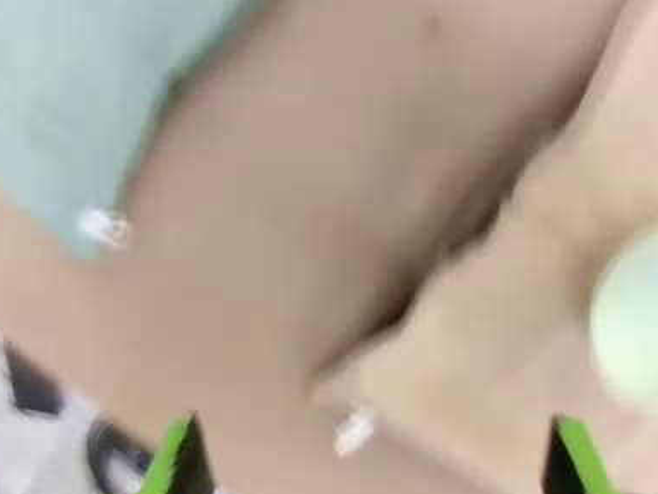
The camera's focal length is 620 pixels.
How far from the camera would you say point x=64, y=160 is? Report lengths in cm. 37.5 centimeters
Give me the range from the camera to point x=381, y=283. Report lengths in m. 0.380 meters
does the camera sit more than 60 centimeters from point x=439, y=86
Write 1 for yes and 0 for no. 0
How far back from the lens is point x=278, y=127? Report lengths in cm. 36.1 centimeters
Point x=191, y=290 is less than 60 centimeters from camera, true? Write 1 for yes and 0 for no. 1
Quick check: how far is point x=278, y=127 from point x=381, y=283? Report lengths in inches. 4.5 inches
